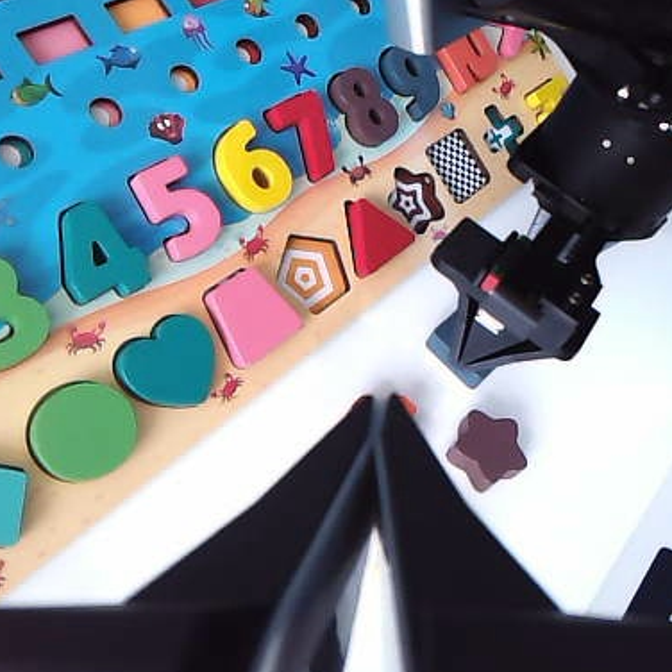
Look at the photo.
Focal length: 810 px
<question>Planning a pinch grasp on the brown star block: how wide is it? Don't use digits. If it isn't there, say None.</question>
<answer>Three centimetres</answer>
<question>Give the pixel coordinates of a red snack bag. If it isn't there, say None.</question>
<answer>None</answer>
